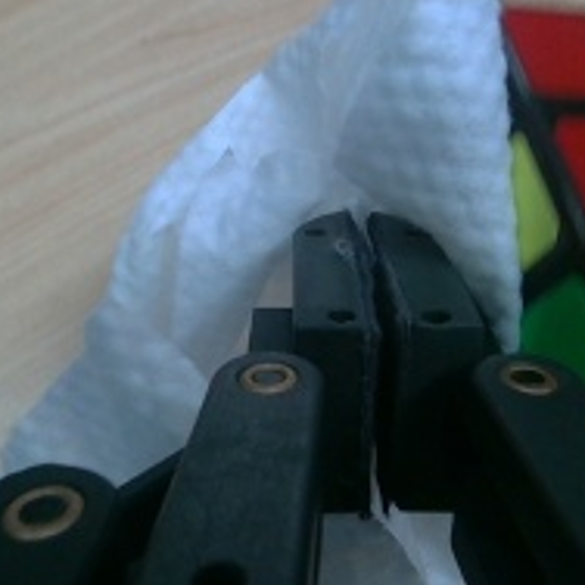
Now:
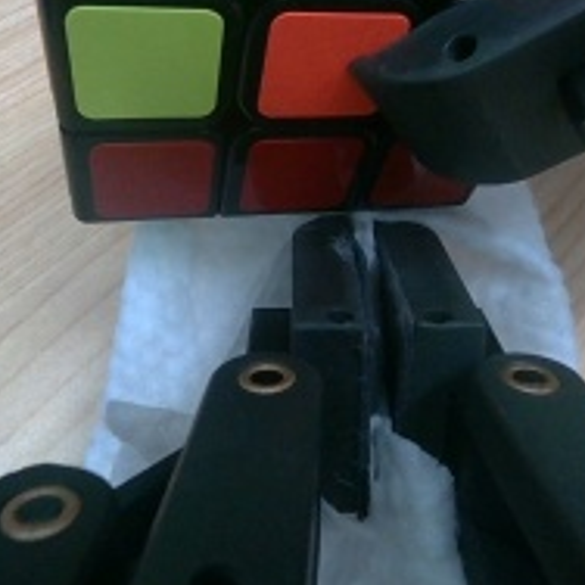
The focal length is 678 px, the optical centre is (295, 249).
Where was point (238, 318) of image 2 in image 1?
hidden
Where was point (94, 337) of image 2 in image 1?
hidden
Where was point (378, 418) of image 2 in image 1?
moved
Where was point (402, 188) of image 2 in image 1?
moved
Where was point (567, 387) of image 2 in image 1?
on the gripper
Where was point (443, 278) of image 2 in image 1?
on the gripper
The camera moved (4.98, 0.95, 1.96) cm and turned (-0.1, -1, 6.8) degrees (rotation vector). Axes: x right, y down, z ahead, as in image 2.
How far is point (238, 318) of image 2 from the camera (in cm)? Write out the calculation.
In image 1: hidden, so can't triangulate
Depth by eye ≈ 11.5 cm
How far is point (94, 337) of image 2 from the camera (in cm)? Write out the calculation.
In image 1: hidden, so can't triangulate
Depth by eye ≈ 13.6 cm
